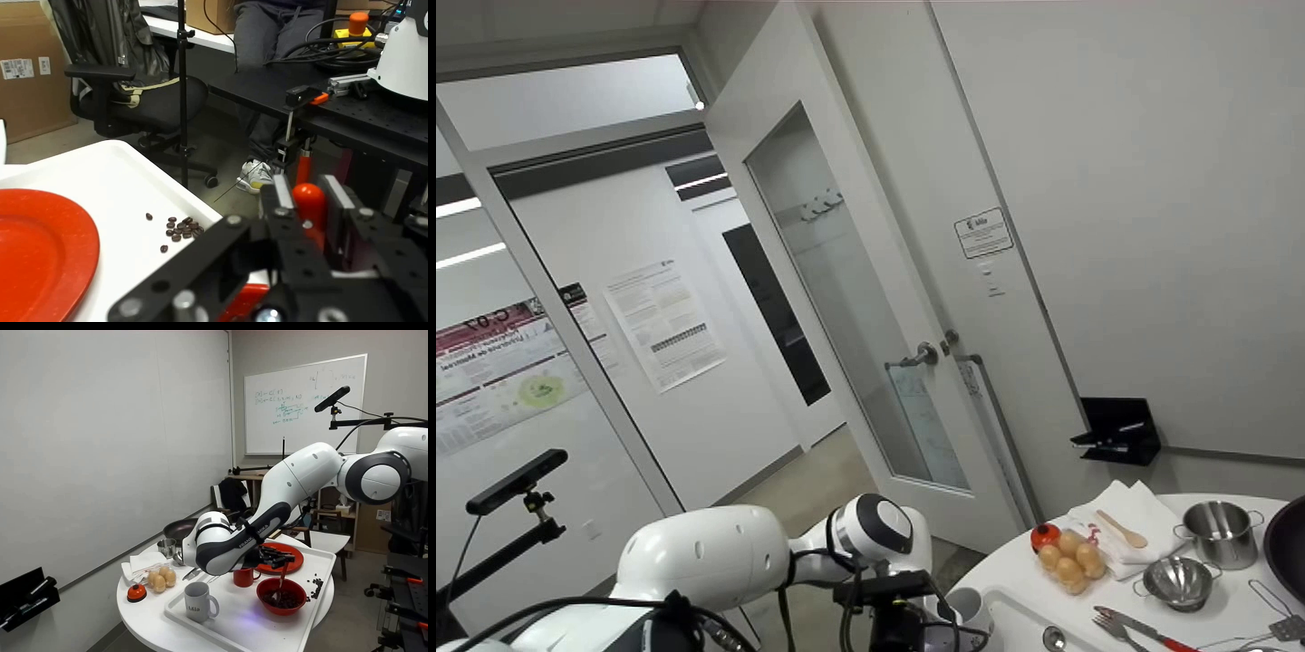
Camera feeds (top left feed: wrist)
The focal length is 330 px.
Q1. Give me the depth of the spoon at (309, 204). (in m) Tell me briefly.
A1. 0.147 meters, roughly.

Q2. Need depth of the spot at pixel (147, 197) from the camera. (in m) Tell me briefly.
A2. I'd say 0.454 meters.

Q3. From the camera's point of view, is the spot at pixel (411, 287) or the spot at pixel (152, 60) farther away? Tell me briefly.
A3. The spot at pixel (152, 60) is the farther one.

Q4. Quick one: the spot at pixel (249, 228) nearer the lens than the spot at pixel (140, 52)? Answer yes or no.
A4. Yes

